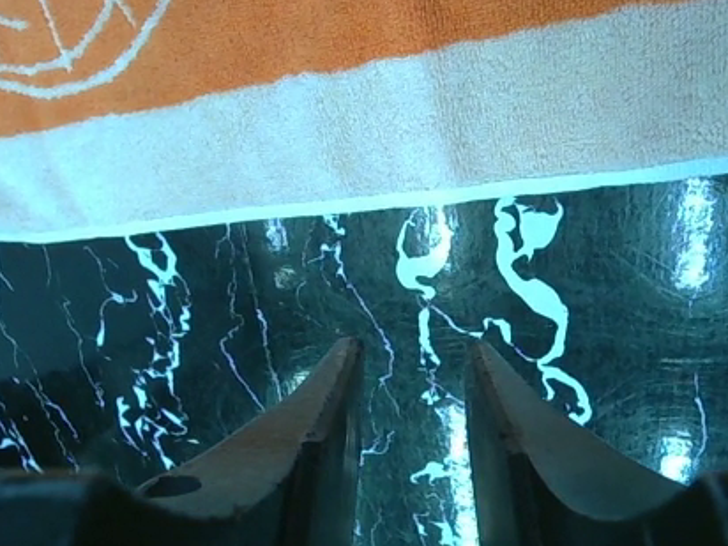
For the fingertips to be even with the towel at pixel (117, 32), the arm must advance 6in.
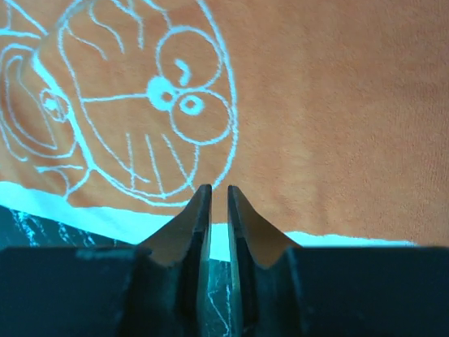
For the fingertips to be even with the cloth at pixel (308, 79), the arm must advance 3in.
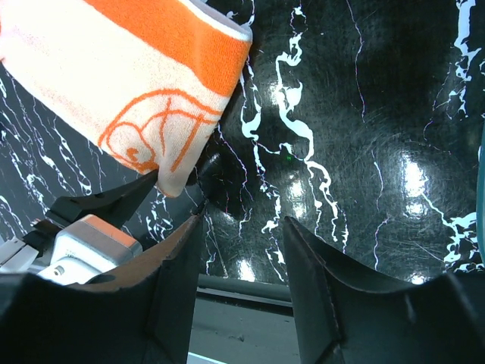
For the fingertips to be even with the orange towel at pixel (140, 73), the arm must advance 7in.
